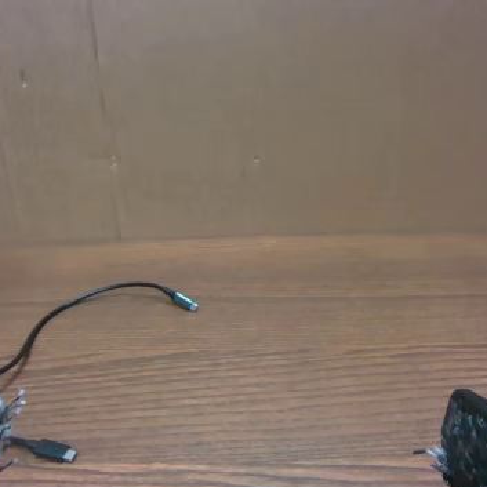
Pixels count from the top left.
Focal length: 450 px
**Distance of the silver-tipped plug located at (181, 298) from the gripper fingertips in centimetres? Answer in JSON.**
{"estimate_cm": 38.5}

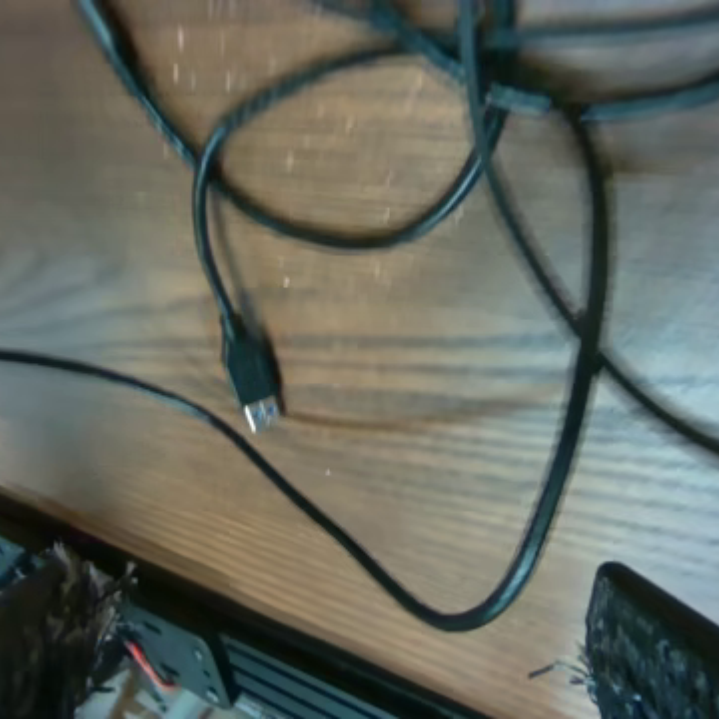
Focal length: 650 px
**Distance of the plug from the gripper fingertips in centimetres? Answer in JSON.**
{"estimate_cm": 15.2}

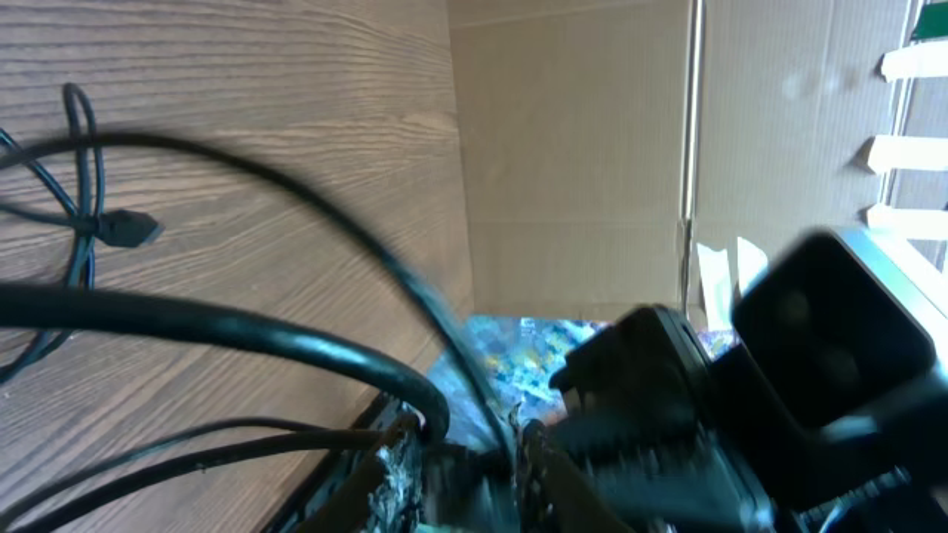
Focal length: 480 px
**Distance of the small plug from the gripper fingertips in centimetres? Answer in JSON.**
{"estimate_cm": 34.1}

